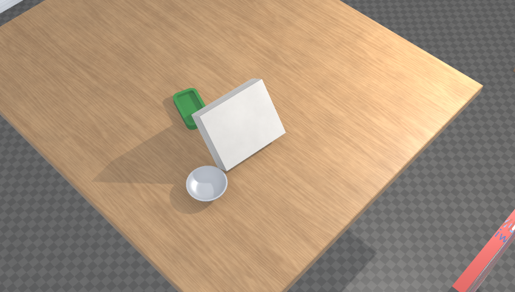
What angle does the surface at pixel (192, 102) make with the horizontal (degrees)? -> Approx. 0°
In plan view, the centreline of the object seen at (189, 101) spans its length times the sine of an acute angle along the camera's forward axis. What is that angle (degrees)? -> Approx. 64°
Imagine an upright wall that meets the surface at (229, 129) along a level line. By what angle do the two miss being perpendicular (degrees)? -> Approx. 51°
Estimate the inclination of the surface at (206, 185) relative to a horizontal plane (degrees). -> Approx. 0°
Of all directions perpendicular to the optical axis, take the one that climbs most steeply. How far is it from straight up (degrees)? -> Approx. 55°
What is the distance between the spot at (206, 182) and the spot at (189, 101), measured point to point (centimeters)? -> Approx. 21cm
